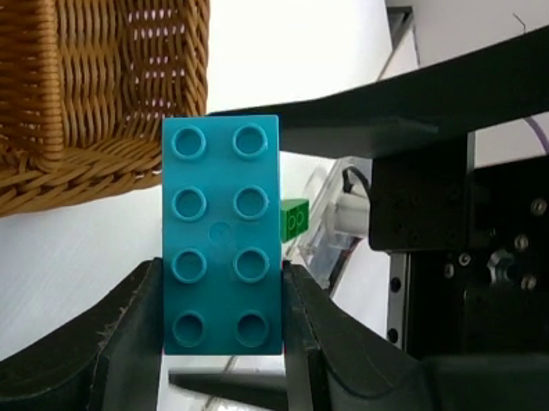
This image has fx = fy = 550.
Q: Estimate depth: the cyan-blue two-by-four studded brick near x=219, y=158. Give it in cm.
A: Roughly 14.4 centimetres.
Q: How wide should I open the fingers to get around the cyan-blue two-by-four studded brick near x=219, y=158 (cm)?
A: Roughly 3.0 centimetres.
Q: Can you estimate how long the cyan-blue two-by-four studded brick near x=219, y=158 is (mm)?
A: Roughly 62 millimetres.
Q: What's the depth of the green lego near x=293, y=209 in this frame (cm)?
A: Roughly 50.3 centimetres.
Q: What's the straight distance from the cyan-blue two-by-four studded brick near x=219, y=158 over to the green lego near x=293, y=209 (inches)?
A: Roughly 14.3 inches.
